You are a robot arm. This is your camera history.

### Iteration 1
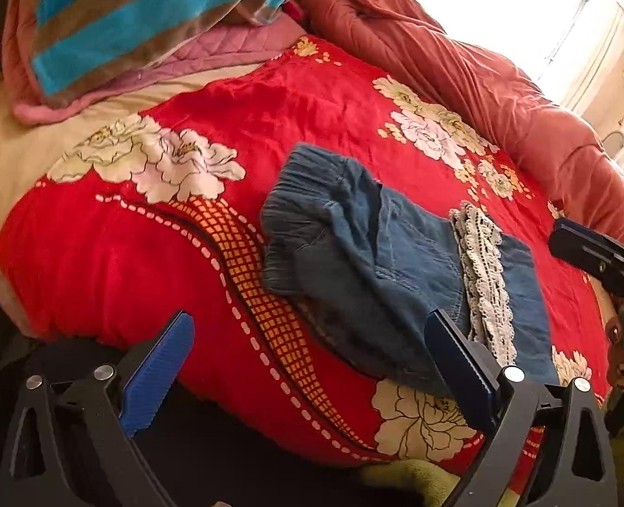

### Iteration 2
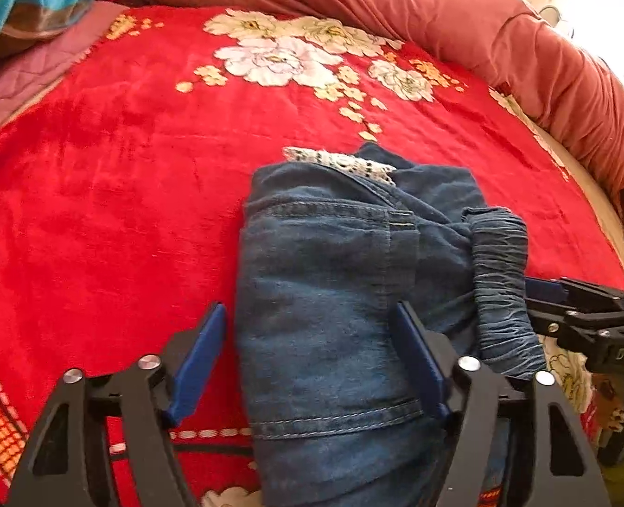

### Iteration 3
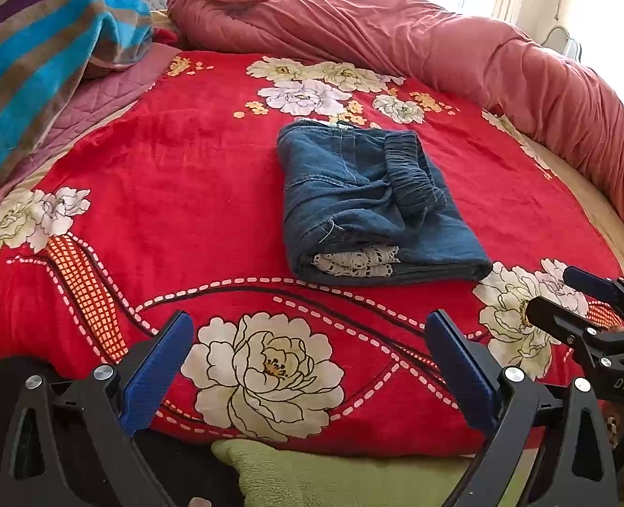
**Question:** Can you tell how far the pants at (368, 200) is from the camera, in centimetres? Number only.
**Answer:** 20.7

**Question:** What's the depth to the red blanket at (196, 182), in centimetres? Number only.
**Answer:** 27.0

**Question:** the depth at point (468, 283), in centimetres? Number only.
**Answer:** 22.6

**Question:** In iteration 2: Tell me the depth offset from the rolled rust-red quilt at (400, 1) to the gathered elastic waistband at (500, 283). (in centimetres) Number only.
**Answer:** -26.3

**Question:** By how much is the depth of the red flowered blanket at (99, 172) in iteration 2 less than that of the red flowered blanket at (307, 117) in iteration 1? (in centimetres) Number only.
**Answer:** 16.3

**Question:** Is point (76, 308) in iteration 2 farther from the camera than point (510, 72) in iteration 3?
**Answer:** No

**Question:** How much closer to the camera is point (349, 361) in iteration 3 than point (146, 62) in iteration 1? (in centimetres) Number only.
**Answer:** 6.3

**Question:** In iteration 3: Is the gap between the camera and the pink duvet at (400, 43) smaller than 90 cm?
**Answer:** Yes

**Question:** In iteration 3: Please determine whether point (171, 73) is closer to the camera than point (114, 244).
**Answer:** No

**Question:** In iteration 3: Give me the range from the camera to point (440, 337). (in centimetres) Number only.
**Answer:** 9.9

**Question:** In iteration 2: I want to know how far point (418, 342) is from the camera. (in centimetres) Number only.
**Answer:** 8.7

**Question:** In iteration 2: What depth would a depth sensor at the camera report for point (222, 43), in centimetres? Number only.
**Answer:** 29.3

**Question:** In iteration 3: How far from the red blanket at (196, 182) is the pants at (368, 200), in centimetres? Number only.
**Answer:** 17.5

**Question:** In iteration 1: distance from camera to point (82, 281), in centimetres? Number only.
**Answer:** 12.9

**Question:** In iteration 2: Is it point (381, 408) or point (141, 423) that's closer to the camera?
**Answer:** point (141, 423)

